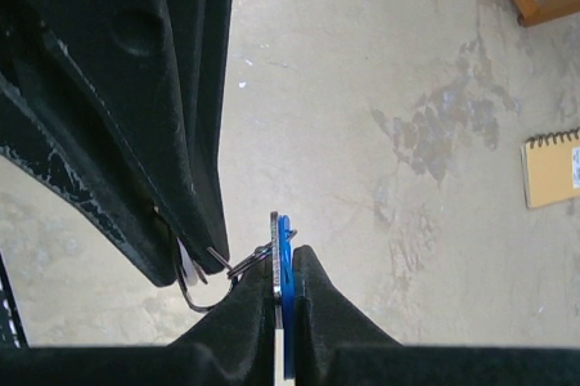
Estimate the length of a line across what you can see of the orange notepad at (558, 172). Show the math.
Real span ~ 8.4 cm
Opposite edges: (551, 134), (563, 200)
Apparent span = sqrt((563 - 551)**2 + (200 - 134)**2) = 67 px
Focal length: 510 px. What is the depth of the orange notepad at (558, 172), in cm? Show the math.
Distance from the camera = focal length * real span / apparent span = 510 * 8.4 / 67 = 63.9 cm
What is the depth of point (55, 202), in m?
0.418
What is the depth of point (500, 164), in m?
0.591
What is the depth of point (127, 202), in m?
0.111
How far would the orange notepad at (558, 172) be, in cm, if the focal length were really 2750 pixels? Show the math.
Distance from the camera = focal length * real span / apparent span = 2750 * 8.4 / 67 = 344.8 cm
